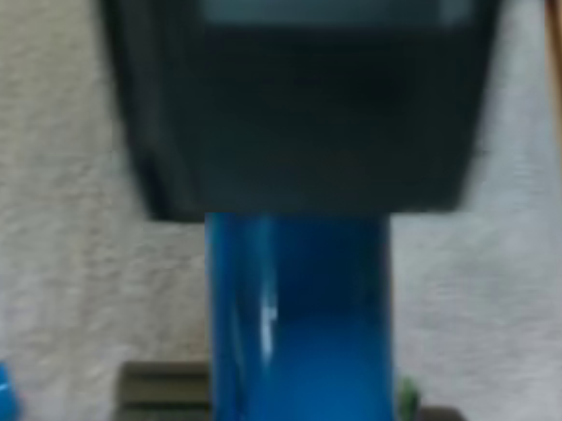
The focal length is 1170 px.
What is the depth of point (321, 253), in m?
0.10
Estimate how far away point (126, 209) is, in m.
0.40
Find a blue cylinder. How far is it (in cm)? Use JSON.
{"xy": [300, 389], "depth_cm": 9.5}
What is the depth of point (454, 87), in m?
0.08
